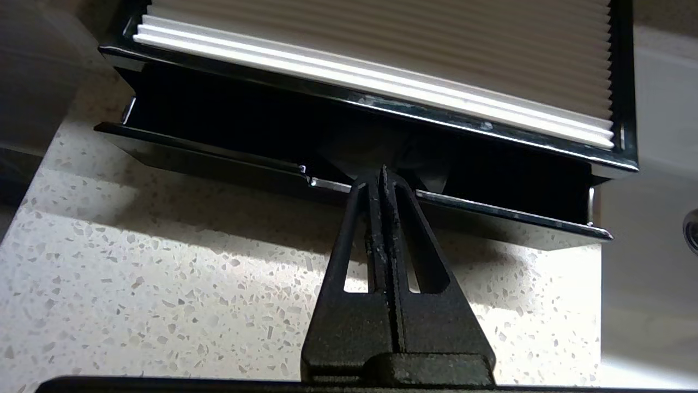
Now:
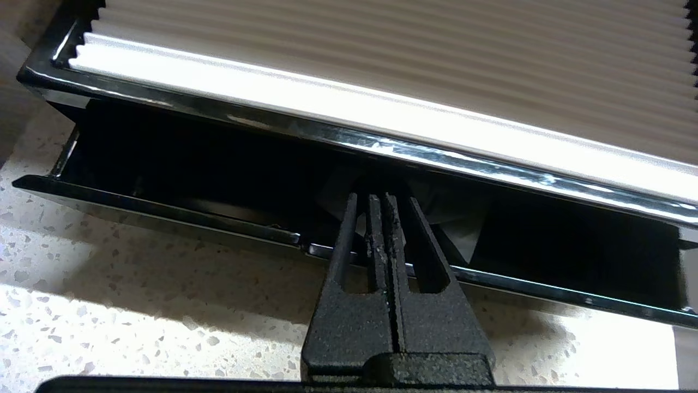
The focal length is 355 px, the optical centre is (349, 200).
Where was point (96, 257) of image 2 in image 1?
[139, 198]
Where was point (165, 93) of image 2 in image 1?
[205, 60]
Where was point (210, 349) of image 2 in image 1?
[233, 268]
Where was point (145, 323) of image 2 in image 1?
[181, 249]
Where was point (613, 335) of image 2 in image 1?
[553, 262]
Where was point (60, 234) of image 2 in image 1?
[110, 180]
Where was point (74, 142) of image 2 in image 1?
[133, 98]
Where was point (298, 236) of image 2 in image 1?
[304, 167]
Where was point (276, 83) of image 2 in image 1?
[288, 53]
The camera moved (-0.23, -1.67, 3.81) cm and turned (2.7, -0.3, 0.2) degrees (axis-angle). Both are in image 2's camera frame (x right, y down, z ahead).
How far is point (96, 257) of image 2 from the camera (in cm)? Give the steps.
In image 1: (139, 198)
Lens distortion: small
Corrected for the turn = (139, 198) rotated by (-2.7, 0.3, -0.2) degrees = (141, 215)
Disparity in x = 141 - 96 = 45 px
Pixels from centre = 141 - 349 = -208 px
Depth = (focal length * move right - pixels from centre * move ahead) / disparity = (355 * (-0.23) - (-208) * 3.81) / 45 = (-81.65 - (-792.48)) / 45 = 710.83 / 45 = 15.8 cm
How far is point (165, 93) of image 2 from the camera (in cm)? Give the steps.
In image 1: (205, 60)
Lens distortion: small
Corrected for the turn = (205, 60) rotated by (-2.7, 0.3, -0.2) degrees = (209, 80)
Disparity in x = 209 - 165 = 44 px
Pixels from centre = 209 - 349 = -140 px
Depth = (focal length * move right - pixels from centre * move ahead) / disparity = (355 * (-0.23) - (-140) * 3.81) / 44 = (-81.65 - (-533.4)) / 44 = 451.75 / 44 = 10.3 cm
